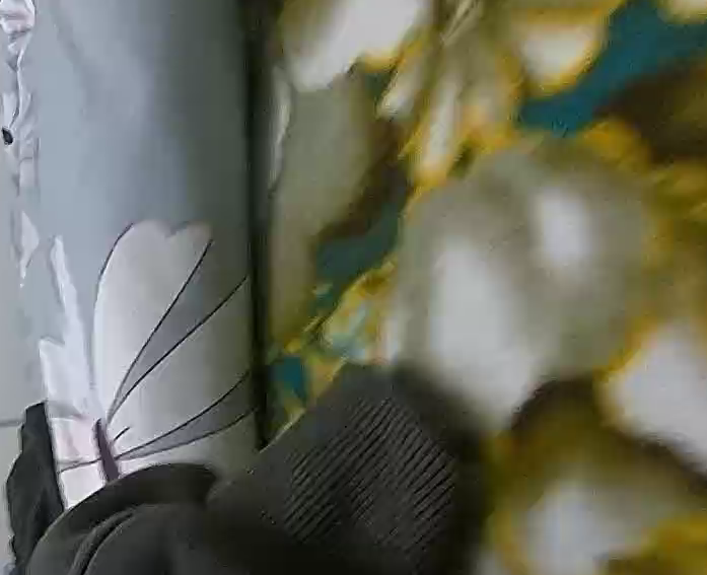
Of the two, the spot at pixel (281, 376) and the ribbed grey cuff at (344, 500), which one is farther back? The spot at pixel (281, 376).
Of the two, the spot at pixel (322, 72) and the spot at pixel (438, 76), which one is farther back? The spot at pixel (322, 72).
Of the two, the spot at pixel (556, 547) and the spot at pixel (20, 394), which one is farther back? The spot at pixel (20, 394).
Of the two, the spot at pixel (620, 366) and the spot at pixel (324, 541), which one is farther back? The spot at pixel (324, 541).
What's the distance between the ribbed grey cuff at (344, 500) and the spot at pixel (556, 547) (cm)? 4.6 cm.
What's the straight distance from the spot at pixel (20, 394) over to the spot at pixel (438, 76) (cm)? 143.7 cm.
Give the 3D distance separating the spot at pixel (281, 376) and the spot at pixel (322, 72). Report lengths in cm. 9.9 cm.
